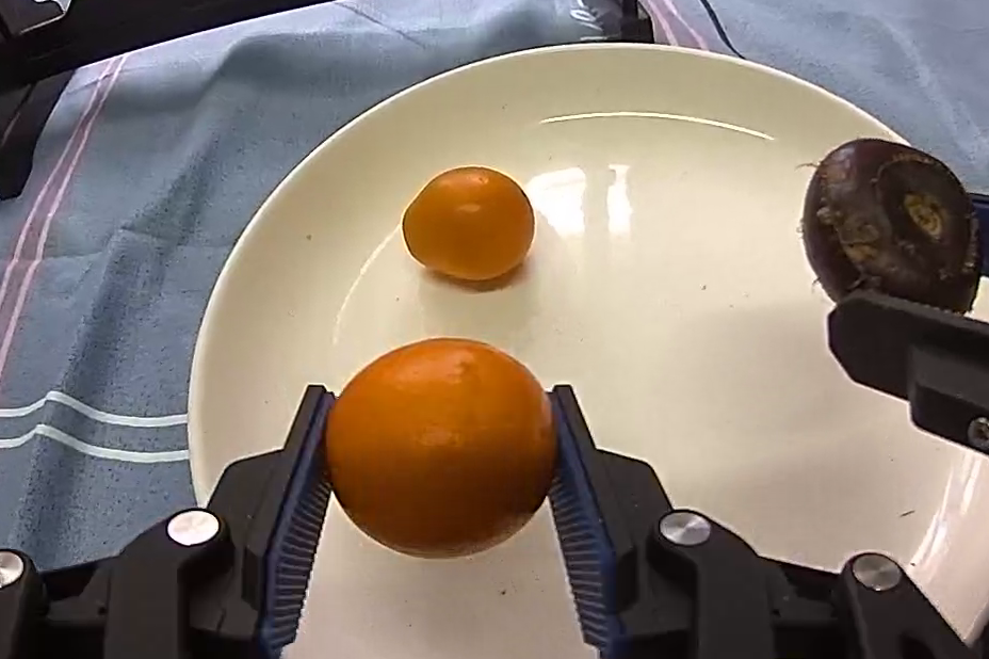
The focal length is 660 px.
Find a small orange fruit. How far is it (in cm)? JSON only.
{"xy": [442, 445], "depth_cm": 9.3}
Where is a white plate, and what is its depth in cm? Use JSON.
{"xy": [667, 295], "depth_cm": 20.4}
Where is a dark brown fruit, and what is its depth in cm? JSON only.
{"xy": [886, 219], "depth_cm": 9.9}
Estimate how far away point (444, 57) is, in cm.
32.3
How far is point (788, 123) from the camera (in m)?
0.223
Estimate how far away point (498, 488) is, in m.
0.093
